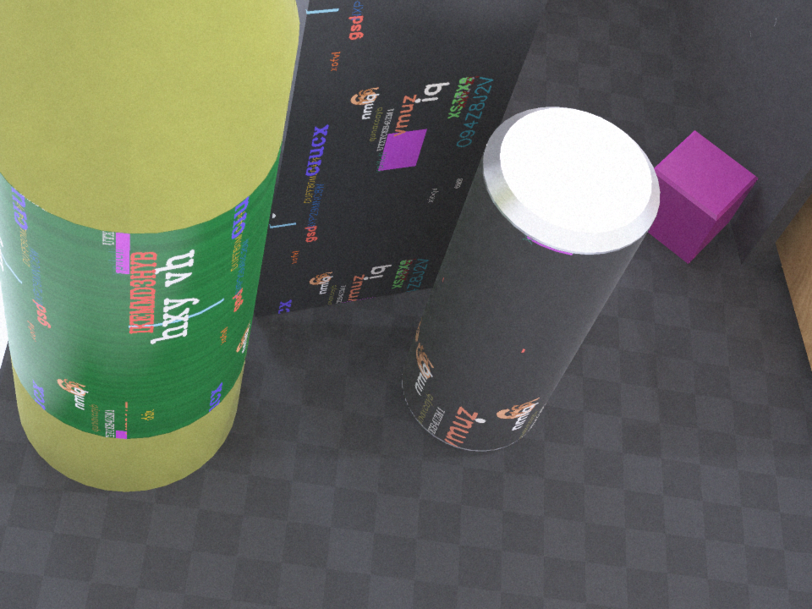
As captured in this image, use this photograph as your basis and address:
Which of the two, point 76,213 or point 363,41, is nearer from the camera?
point 76,213

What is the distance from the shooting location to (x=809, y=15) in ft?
1.598

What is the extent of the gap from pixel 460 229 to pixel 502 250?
25 mm

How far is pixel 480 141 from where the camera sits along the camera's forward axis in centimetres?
42.4

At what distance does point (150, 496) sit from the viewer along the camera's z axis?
43.1cm

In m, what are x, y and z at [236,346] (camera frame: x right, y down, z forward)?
(-0.052, 0.013, 0.390)

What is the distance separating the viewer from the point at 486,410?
0.434 meters

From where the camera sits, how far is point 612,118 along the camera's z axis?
0.567 m

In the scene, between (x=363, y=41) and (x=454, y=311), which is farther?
(x=454, y=311)

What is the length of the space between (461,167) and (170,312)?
132 millimetres

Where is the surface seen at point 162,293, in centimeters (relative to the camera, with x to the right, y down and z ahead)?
(-6.3, -0.3, 33.2)

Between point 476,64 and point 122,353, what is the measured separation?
13.6 centimetres

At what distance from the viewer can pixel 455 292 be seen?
40.0 centimetres

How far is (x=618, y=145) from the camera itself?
375mm

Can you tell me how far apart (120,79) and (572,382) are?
0.861ft

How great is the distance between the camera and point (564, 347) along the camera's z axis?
1.328ft

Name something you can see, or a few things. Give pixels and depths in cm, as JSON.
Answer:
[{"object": "can", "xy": [526, 273], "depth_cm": 36.8}]

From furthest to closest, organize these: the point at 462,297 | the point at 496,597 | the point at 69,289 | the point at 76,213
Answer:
the point at 496,597 > the point at 462,297 > the point at 69,289 > the point at 76,213
